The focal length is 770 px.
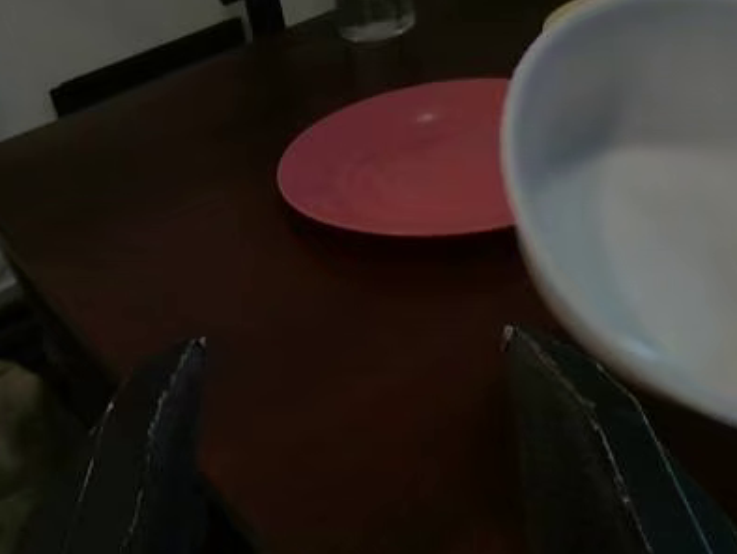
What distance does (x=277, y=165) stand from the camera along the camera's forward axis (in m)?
0.512

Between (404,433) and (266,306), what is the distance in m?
0.112

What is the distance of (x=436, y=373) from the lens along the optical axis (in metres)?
0.320

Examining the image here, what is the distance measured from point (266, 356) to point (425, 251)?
10.4 centimetres

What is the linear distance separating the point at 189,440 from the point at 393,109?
465 millimetres

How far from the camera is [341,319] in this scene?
359 millimetres

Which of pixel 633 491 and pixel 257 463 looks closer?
pixel 633 491

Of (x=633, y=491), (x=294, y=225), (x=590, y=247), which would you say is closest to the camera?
(x=633, y=491)

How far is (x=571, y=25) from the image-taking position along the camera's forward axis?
26.2cm

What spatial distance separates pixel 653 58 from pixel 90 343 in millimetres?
282

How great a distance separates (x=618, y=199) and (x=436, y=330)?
0.095m

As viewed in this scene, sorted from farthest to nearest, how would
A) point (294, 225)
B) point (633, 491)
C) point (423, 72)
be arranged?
point (423, 72)
point (294, 225)
point (633, 491)

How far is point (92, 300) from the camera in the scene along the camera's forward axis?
1.340 feet

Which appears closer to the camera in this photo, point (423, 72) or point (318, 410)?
point (318, 410)

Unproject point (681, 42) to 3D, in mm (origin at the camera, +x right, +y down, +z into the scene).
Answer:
(112, -85, 286)

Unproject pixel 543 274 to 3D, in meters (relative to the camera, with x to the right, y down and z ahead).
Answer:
(0.051, -0.001, 0.233)

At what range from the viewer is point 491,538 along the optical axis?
25.3 centimetres

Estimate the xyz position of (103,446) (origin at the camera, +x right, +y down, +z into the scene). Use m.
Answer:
(-0.027, 0.017, 0.077)

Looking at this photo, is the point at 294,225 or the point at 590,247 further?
the point at 294,225

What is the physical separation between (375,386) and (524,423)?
222 millimetres

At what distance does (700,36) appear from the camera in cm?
28.6

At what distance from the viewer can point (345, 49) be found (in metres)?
0.688

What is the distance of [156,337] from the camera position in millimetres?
369
